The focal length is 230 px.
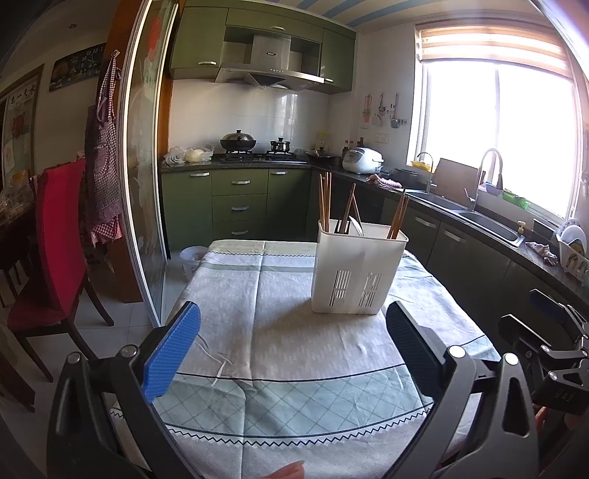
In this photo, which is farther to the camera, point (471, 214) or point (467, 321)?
point (471, 214)

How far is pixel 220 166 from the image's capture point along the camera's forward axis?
63.40 inches

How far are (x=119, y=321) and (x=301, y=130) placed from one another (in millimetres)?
2420

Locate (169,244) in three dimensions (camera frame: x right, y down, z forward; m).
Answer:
(-1.025, 0.027, 1.701)

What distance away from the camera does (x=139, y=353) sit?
0.06 meters

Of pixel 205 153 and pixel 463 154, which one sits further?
pixel 205 153

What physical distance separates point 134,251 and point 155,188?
2.636 ft

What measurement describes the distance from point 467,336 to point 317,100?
8.471 ft

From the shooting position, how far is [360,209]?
1.43 m

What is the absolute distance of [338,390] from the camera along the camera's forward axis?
25.0 centimetres

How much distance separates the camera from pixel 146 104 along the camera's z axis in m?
0.90

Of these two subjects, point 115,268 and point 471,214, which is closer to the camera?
point 471,214

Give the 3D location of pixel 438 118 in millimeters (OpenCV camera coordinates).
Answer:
(1163, -982, 1328)

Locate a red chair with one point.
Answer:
[62, 228]

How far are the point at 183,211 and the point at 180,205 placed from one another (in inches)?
2.29

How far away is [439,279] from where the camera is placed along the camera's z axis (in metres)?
0.92

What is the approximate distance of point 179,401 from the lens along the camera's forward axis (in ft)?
0.67

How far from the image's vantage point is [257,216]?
192.8 cm
